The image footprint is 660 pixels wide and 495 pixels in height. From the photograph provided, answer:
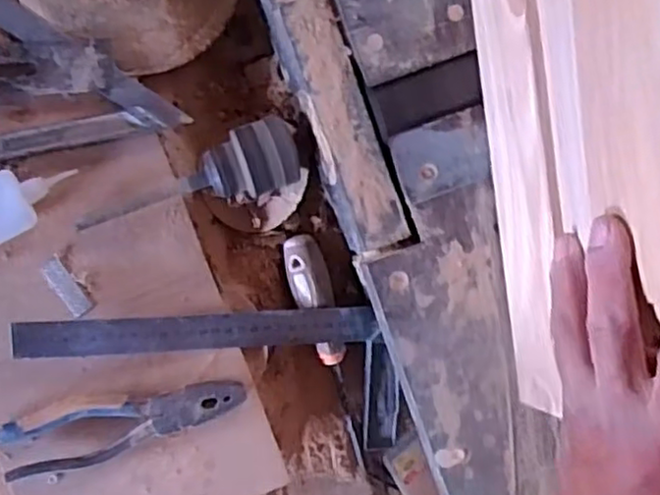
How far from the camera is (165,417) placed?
0.487 meters

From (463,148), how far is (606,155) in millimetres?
119

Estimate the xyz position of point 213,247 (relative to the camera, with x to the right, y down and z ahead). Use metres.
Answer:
(-0.093, 0.000, 0.518)

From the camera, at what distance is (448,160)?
47.5 centimetres

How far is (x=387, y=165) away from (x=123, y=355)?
0.240 metres

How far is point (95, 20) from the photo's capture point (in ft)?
1.568

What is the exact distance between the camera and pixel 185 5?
0.501 metres

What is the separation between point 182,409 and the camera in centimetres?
48.8

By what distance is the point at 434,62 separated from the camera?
18.61 inches

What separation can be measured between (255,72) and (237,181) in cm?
11.3

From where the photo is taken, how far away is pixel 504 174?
0.466 meters

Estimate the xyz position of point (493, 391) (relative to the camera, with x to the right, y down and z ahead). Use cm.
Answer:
(11.3, 10.2, 48.6)

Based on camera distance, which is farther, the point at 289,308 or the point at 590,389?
the point at 289,308

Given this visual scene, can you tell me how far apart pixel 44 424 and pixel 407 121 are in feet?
1.149

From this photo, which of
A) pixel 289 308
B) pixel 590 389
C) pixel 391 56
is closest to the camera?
pixel 590 389

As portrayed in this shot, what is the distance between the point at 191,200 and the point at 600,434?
31.7 centimetres

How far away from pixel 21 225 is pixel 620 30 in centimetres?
39.3

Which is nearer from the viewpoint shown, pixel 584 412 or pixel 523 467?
pixel 584 412

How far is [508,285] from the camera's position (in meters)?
0.479

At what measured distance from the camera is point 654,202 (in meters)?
0.344

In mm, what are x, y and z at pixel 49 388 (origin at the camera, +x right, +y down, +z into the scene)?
(-217, 109, 488)

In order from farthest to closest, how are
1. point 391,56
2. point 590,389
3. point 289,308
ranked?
point 289,308, point 391,56, point 590,389

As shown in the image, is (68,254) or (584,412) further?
(68,254)
